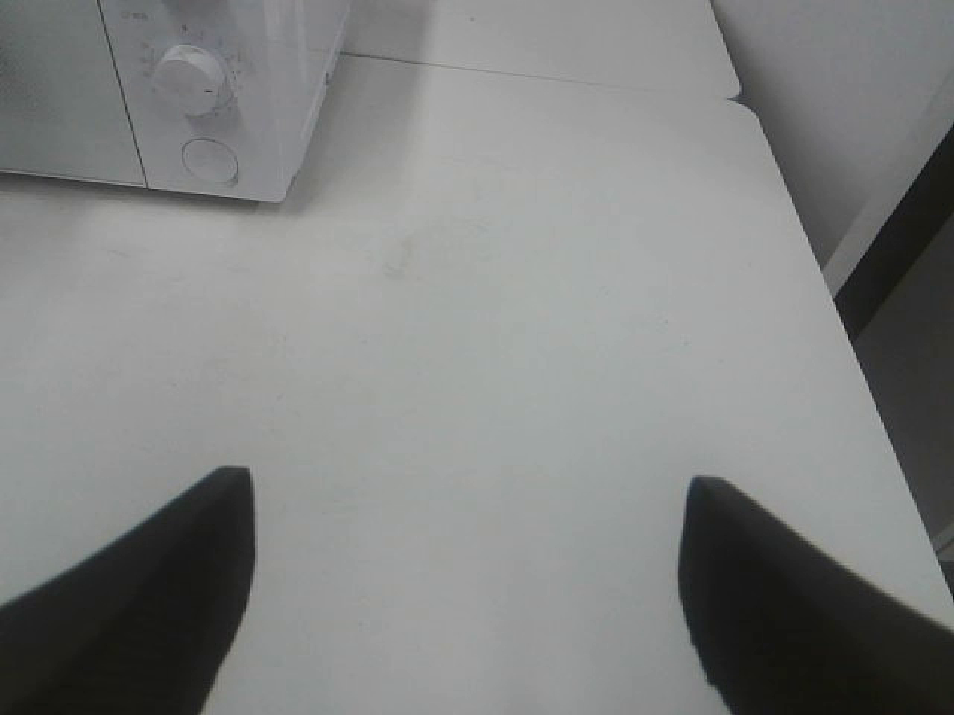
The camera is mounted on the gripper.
(1) Suppose the image is cut in two down the middle and only the right piece is saved. Is the round button at (210, 160) in the saved piece?
[A] yes
[B] no
Solution: B
(2) Measured horizontally, which side edge of the photo is a longer distance from the microwave at (173, 96): right or left?
[A] right
[B] left
Solution: A
